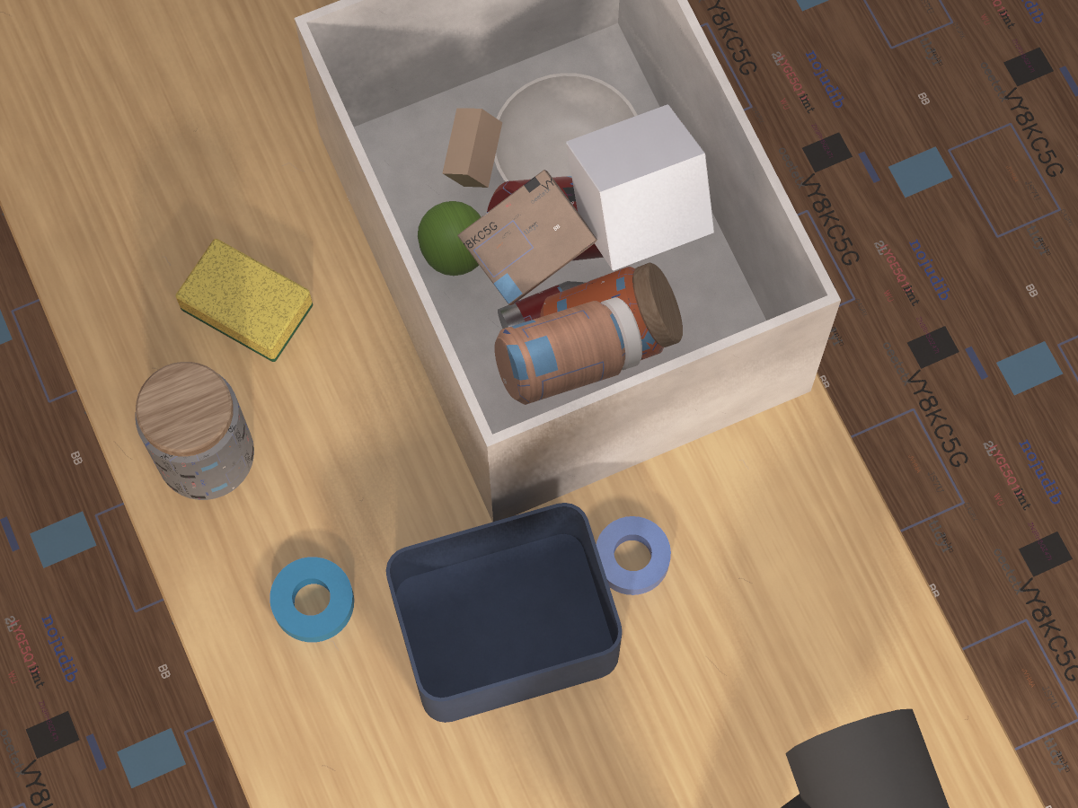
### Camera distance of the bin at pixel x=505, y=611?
1.95 meters

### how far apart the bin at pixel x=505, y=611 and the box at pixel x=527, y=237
0.32 meters

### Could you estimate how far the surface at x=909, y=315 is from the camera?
3.04 meters

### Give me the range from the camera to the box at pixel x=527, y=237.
1.87 meters

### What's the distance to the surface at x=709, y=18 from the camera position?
3.18 meters

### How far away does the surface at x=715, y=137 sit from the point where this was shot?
1.95 meters

